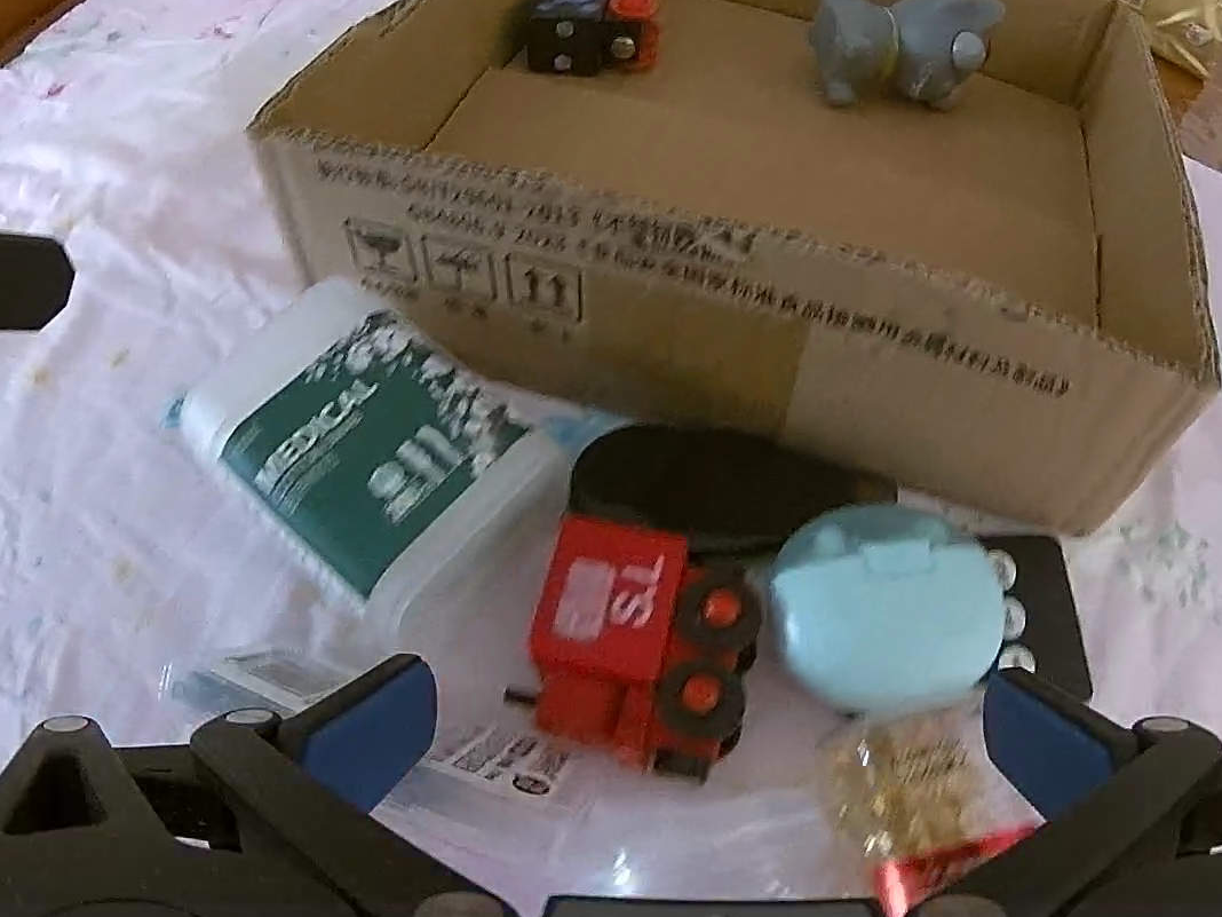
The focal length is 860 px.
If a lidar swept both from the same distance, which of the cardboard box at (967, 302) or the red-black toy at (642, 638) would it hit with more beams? the cardboard box
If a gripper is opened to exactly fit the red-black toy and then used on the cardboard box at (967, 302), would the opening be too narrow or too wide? too narrow
